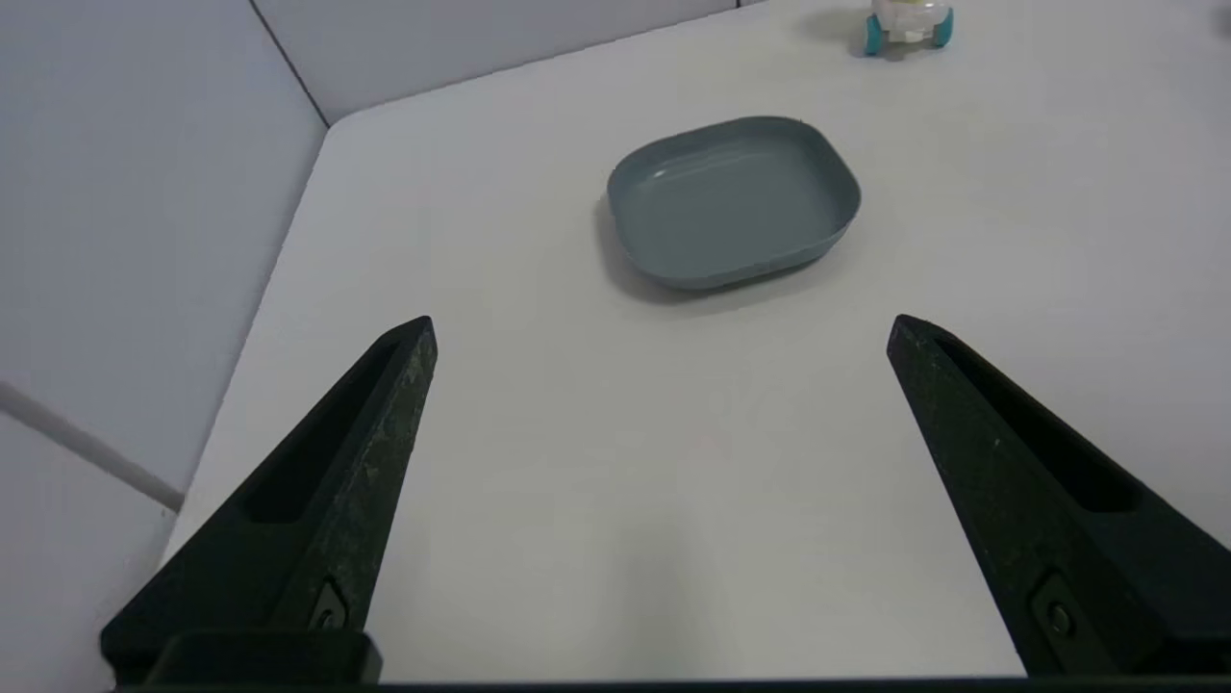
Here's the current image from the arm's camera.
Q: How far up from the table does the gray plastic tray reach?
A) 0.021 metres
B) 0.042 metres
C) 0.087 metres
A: A
